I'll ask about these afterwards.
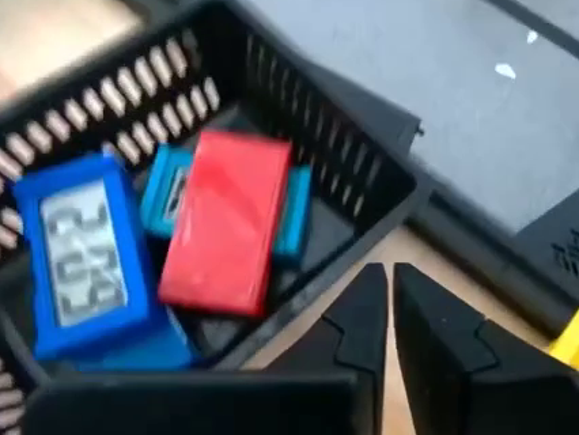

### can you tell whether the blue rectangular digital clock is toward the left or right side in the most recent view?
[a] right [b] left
[b] left

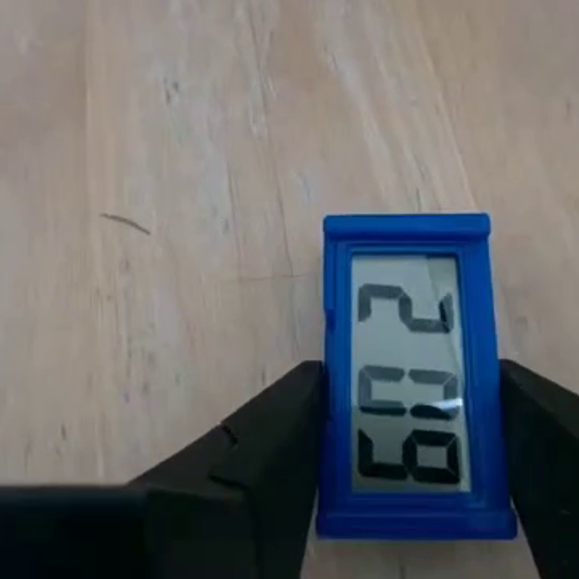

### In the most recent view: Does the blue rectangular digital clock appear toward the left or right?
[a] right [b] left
[a] right

